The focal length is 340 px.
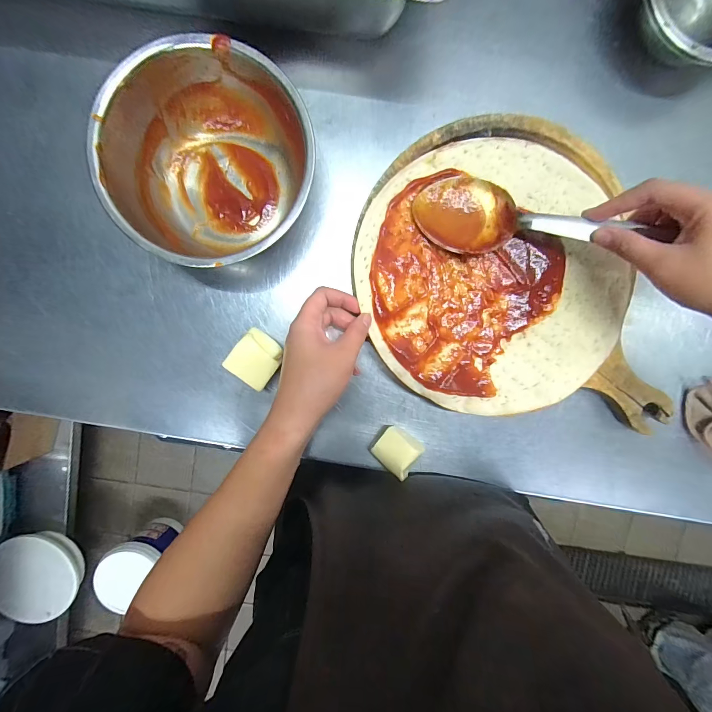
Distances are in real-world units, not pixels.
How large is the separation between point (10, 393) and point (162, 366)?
172 millimetres

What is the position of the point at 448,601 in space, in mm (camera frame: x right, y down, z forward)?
(47, 126, 176)

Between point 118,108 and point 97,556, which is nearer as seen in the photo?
point 118,108

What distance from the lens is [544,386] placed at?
1.113 ft

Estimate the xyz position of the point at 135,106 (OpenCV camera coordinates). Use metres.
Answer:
(-0.185, -0.209, 0.289)

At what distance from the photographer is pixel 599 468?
0.38 m

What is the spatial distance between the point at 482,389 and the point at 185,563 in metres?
0.30

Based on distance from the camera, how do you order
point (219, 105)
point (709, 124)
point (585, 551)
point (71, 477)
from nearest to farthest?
point (219, 105), point (709, 124), point (71, 477), point (585, 551)

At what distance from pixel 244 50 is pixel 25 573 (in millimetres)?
1396

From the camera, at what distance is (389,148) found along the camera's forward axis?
13.49 inches

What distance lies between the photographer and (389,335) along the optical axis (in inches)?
12.84

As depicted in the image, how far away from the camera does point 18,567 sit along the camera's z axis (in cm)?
96.8

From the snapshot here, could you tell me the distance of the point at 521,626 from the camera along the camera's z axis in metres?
0.16

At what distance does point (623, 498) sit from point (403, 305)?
332 mm

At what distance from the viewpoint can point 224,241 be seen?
34.5 centimetres

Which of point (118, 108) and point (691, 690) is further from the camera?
point (691, 690)

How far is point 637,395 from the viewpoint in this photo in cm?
35.1

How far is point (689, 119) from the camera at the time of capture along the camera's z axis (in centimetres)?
36.5

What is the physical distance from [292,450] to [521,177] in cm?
31.9

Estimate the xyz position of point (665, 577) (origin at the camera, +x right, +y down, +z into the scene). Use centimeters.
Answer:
(114.3, 82.0, 127.3)

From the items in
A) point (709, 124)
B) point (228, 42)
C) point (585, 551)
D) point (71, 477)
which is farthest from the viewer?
point (585, 551)

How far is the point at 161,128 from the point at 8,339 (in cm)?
27.0
